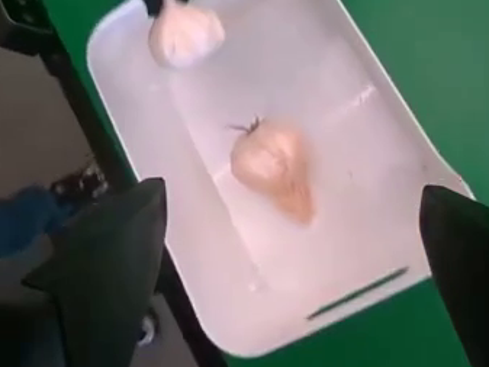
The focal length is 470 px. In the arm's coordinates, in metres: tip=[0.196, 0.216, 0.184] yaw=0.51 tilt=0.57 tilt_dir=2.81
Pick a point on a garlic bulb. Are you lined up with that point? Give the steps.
Garlic bulb: pixel (183, 32)
Where the gripper would land: (394, 165)
Offset right in the image ≈ -0.072 m
Offset up in the image ≈ 0.060 m
Image right, in the arm's axes = (cos(yaw), sin(yaw)) = (cos(0.51), sin(0.51)) = (0.873, 0.488)
Image up, in the arm's axes = (-sin(yaw), cos(yaw)) = (-0.488, 0.873)
Move = offset right × image right + offset up × image up = -0.072 × (0.873, 0.488) + 0.060 × (-0.488, 0.873) = (-0.092, 0.017) m
Target = tip + move = (0.196, 0.216) + (-0.092, 0.017) = (0.104, 0.233) m
Distance to move = √((-0.092)² + 0.017²) = 0.094 m
Lined up (within 0.02 m)? 0.094 ≥ 0.02, so no
